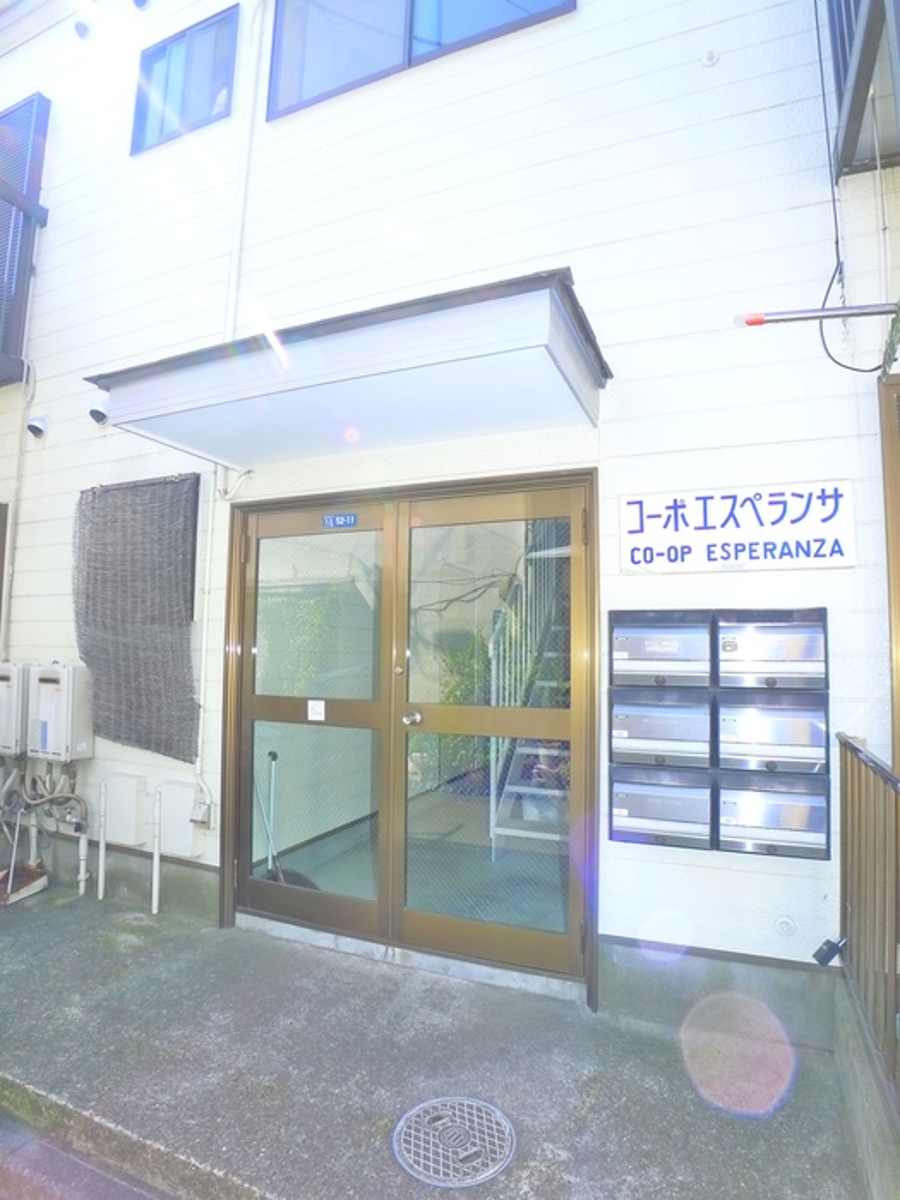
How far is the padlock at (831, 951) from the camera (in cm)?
266.3
